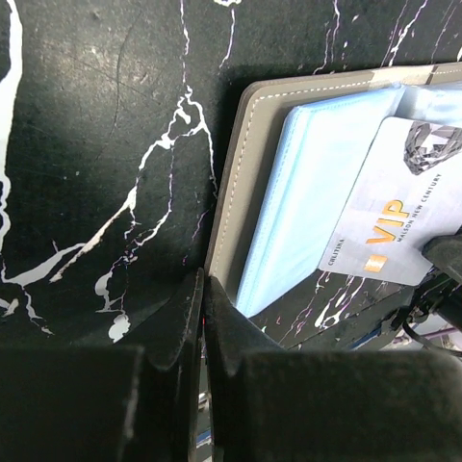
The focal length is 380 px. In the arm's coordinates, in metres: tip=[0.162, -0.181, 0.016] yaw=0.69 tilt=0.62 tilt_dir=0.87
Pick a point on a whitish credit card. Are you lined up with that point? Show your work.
Whitish credit card: at (424, 175)
Spot straight below the gripper: (198, 276)
Error right in the picture ≈ 0.096 m
Error up in the picture ≈ 0.027 m
Picture right, in the arm's axes = (cos(yaw), sin(yaw)) = (cos(0.69), sin(0.69)) = (0.771, 0.637)
Picture up, in the arm's axes = (-sin(yaw), cos(yaw)) = (-0.637, 0.771)
Move = error right × picture right + error up × picture up = 0.096 × (0.771, 0.637) + 0.027 × (-0.637, 0.771) = (0.057, 0.082) m
New position = tip + move = (0.162, -0.181) + (0.057, 0.082) = (0.219, -0.099) m
Distance to move = √(0.057² + 0.082²) = 0.100 m
Lined up (within 0.02 m)? 0.100 ≥ 0.02, so no
